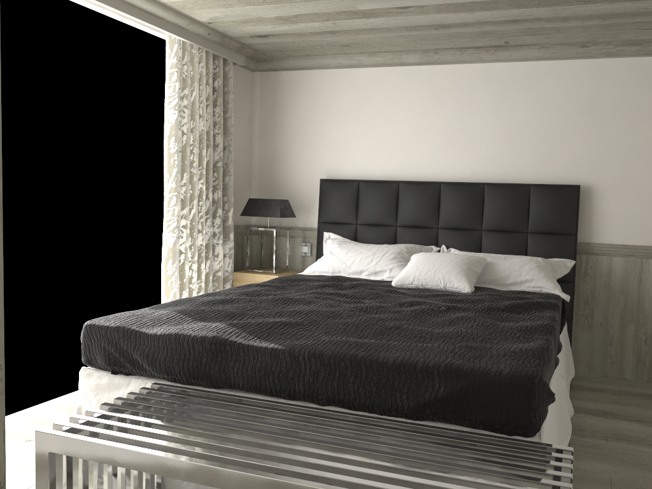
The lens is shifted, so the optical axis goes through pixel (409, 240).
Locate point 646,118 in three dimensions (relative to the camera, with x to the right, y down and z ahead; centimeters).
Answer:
(196, -101, 459)

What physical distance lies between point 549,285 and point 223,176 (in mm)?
3038

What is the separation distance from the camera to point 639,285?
4.66 meters

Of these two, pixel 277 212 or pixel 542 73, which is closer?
pixel 542 73

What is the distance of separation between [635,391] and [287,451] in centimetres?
335

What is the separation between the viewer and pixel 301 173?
5.54 meters

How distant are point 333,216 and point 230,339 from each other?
9.47ft

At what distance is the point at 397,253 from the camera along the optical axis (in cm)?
472

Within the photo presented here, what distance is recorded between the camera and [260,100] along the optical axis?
564 centimetres

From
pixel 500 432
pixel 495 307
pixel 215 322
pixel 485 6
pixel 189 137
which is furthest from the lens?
pixel 189 137

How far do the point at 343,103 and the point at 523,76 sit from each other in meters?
1.71

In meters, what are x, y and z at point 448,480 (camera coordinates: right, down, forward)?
(0.12, 0.76, 1.75)

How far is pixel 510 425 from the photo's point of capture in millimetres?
2120

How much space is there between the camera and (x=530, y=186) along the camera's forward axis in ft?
15.8

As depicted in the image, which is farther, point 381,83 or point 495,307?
point 381,83

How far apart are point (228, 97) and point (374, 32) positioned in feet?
4.93

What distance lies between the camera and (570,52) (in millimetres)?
4662

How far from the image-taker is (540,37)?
4.47 m

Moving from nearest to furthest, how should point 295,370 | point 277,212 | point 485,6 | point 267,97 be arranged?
1. point 295,370
2. point 485,6
3. point 277,212
4. point 267,97

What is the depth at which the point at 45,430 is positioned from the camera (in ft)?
6.51

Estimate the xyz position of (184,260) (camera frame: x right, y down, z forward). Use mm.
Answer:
(-1875, 165, 4645)

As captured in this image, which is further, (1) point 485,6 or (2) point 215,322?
(1) point 485,6

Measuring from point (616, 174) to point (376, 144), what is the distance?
2169mm
